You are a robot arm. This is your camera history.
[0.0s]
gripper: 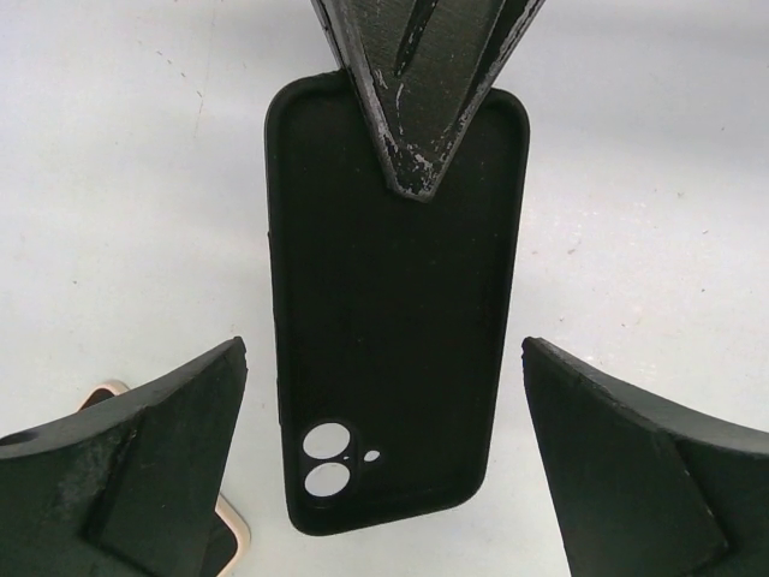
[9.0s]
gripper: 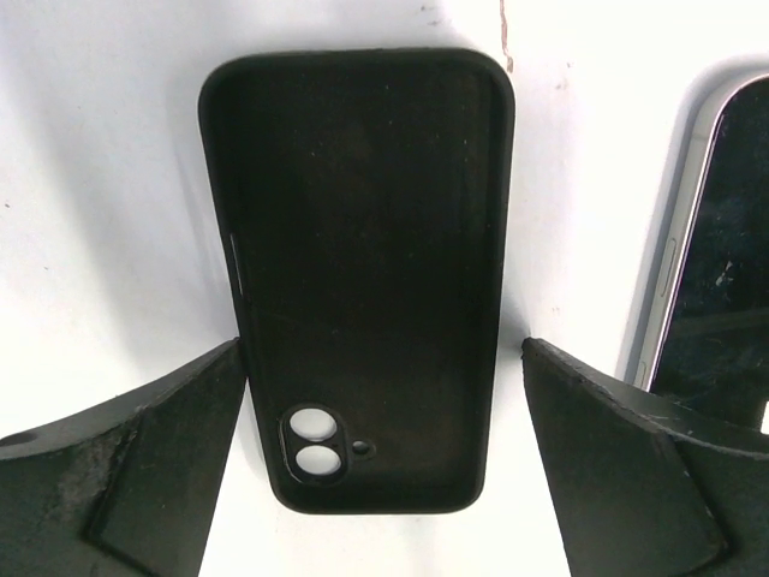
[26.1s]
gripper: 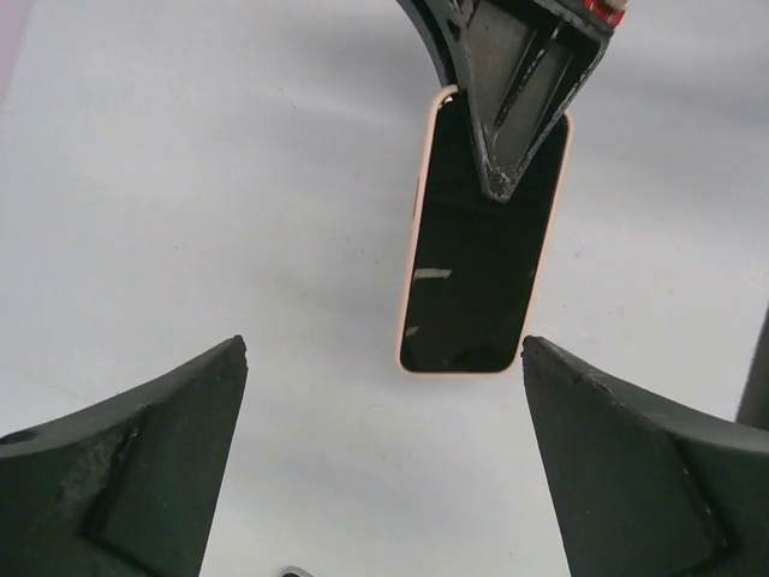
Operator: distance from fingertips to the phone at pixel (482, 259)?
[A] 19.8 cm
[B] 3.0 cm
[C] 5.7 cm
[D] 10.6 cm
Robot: D
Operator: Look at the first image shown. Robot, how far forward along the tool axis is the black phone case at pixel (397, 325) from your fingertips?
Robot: 0.5 cm
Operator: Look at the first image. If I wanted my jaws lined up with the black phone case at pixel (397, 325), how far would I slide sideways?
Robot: right 0.5 cm
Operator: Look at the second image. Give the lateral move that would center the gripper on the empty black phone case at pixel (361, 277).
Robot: left 0.6 cm
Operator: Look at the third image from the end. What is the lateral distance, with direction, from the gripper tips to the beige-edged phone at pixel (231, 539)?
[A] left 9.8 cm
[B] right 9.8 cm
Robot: A
